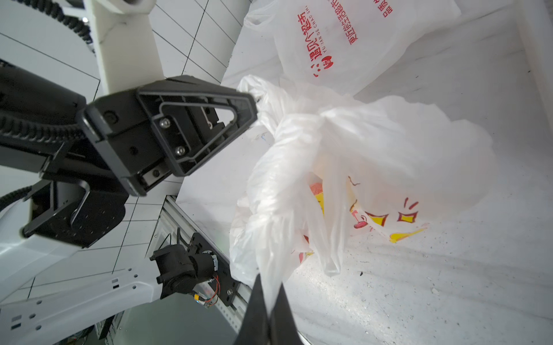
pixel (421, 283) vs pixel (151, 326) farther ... pixel (151, 326)
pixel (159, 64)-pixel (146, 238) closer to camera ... pixel (159, 64)
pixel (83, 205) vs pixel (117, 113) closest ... pixel (117, 113)
